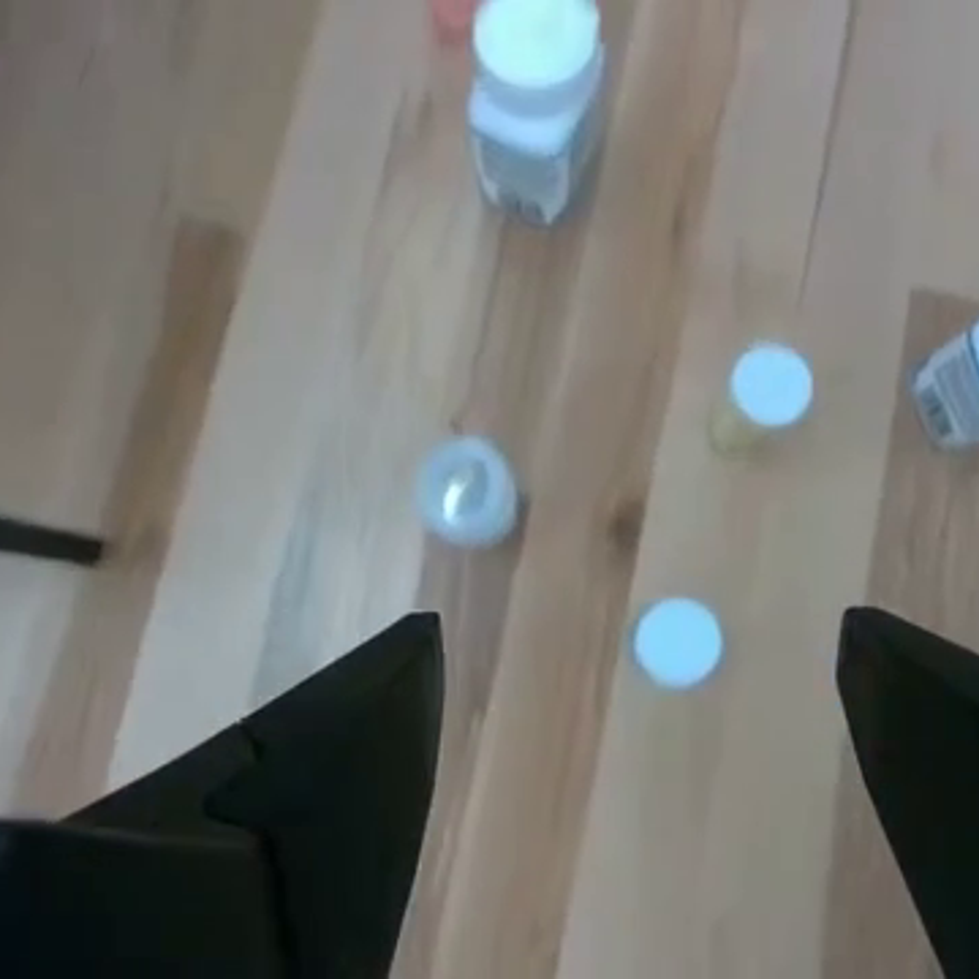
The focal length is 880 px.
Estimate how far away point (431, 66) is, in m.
0.364
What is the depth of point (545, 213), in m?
0.343
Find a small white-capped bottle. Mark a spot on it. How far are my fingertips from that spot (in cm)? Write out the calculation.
Where the fingertips would meet: at (641, 654), depth: about 11.0 cm
Small white-capped bottle: at (681, 645), depth: about 26.9 cm
Ahead = object depth - fingertip depth = 26.9 - 11.0 = 15.9 cm
Right of the fingertips: about 2.7 cm
Down from the fingertips: about 2.5 cm
Total distance = sqrt(ahead^2 + right^2 + down^2) = sqrt(15.9^2 + 2.7^2 + 2.5^2) = 16.3 cm
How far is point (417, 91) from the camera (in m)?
0.363
